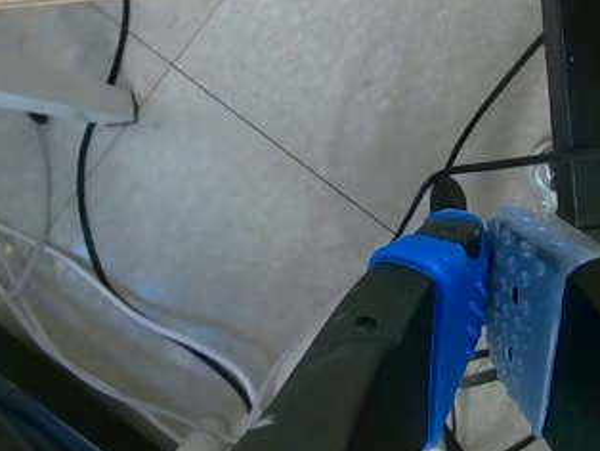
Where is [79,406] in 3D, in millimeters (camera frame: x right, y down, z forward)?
(-197, 165, 729)

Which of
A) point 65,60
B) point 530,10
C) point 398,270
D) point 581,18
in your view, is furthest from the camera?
point 65,60

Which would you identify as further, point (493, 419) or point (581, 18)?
point (493, 419)

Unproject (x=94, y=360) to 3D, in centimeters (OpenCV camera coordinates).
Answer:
(-19.4, 13.0, 76.8)

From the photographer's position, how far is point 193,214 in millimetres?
740

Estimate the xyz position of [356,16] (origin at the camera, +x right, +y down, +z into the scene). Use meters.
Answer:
(0.053, -0.195, 0.697)

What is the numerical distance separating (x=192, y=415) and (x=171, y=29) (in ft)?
1.213

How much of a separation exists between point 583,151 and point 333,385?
0.733 ft

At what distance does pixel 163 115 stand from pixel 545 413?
2.173ft

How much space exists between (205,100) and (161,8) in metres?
0.092

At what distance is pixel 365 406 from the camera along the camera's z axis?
76 mm

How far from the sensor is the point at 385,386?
3.25 inches

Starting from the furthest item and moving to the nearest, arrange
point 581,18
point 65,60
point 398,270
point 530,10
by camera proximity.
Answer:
1. point 65,60
2. point 530,10
3. point 581,18
4. point 398,270

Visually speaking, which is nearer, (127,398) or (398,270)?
(398,270)

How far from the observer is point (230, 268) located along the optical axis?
0.741m

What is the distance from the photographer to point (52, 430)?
2.292ft

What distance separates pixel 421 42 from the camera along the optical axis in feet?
2.271

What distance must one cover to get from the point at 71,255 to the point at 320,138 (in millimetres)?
263

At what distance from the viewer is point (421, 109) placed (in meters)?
0.699

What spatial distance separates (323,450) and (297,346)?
0.677 m

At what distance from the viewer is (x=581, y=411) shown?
0.092 m

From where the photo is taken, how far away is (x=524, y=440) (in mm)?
709

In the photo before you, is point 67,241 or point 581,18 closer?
point 581,18
